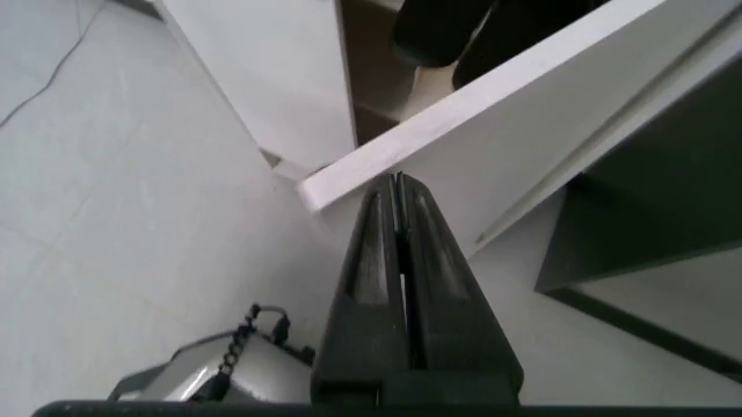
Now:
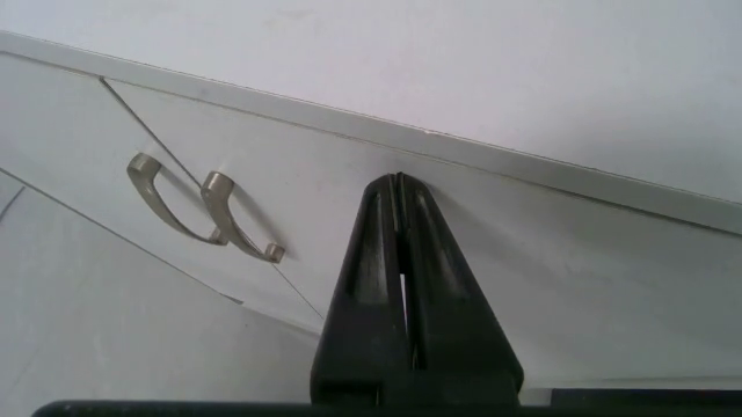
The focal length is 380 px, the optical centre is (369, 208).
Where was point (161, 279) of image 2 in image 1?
[201, 141]
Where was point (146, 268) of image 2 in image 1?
[188, 130]
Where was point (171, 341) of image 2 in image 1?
[208, 193]
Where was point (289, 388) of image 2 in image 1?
[310, 241]
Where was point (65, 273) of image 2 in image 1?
[114, 129]
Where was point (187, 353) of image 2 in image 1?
[222, 204]
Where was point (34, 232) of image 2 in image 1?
[84, 90]
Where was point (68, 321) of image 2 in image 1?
[118, 168]
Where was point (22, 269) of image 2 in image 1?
[76, 121]
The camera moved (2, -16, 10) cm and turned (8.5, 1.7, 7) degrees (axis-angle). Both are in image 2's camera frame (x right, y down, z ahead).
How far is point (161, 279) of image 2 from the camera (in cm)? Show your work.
Match in image 1: (201, 141)
Lens distortion: small
Corrected for the turn = (201, 141) rotated by (-8.5, -1.7, -7) degrees = (186, 219)
Parallax in y = 219 - 279 = -60 px
Pixels from centre = 219 - 208 = 11 px
Depth = (focal length * move down - pixels from centre * move ahead) / parallax = (380 * (-16) - 11 * 10) / (-60) = (-6080 - 110) / (-60) = -6190 / (-60) = 103.2 cm
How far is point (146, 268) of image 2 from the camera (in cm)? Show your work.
Match in image 1: (188, 130)
Lens distortion: small
Corrected for the turn = (188, 130) rotated by (-8.5, -1.7, -7) degrees = (172, 210)
Parallax in y = 210 - 268 = -58 px
Pixels from centre = 210 - 208 = 2 px
Depth = (focal length * move down - pixels from centre * move ahead) / parallax = (380 * (-16) - 2 * 10) / (-58) = (-6080 - 20) / (-58) = -6100 / (-58) = 105.2 cm
